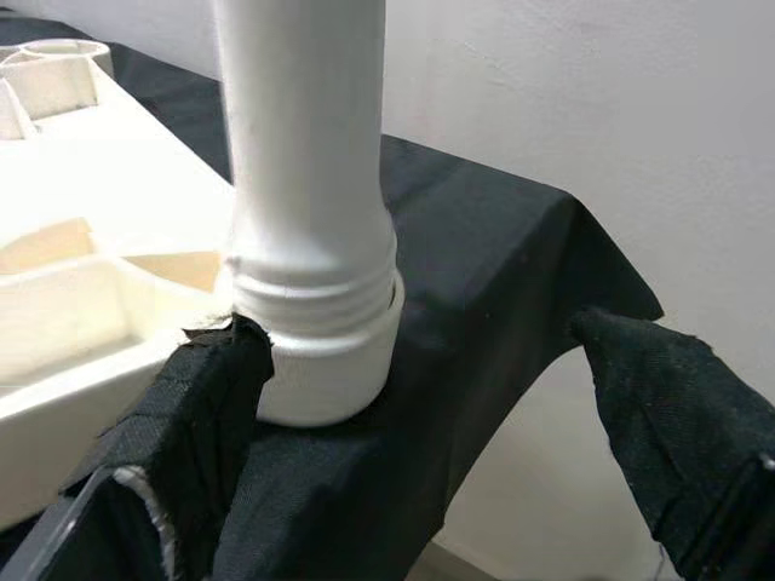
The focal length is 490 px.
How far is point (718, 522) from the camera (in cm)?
6.5
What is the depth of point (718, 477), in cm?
6.6
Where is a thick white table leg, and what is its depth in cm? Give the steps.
Pixel: (310, 263)
Edge pixels: (235, 214), (383, 205)
Apparent size = sqrt((383 - 235)**2 + (214 - 205)**2) = 148 px
Real size ~ 4.4 cm
Depth = focal length * real size / apparent size = 490 * 4.4 / 148 = 14.6 cm
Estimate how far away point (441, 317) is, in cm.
23.0
